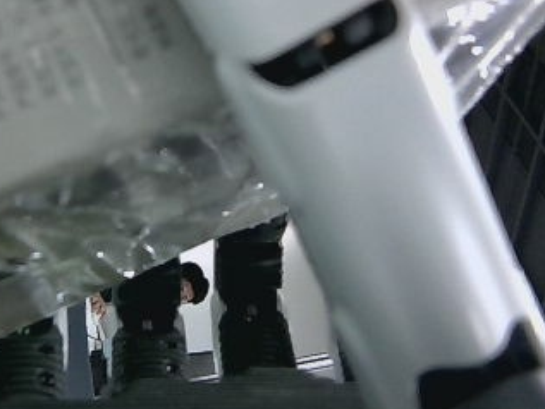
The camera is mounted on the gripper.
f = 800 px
The z-distance from the camera to the spot at (353, 406) is fifteen centimetres.
The camera sees the spot at (155, 9) at a depth of twelve centimetres.
The spot at (222, 126) appears at a camera distance of thirteen centimetres.
From the viewpoint of this photo, the spot at (427, 170) is ten centimetres away.
